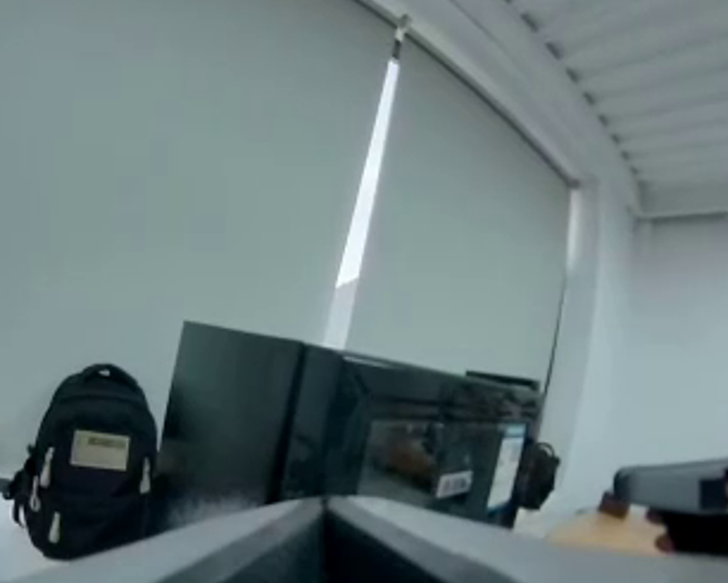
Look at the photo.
Distance from camera: which is greater, the spot located at (x=343, y=424) or the spot at (x=595, y=486)? Answer: spot at (x=595, y=486)
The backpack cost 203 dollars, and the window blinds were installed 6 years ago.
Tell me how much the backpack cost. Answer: The backpack cost 203 dollars.
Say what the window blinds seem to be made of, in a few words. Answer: Smooth, opaque fabric
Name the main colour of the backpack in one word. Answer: Black
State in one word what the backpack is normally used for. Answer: Carrying
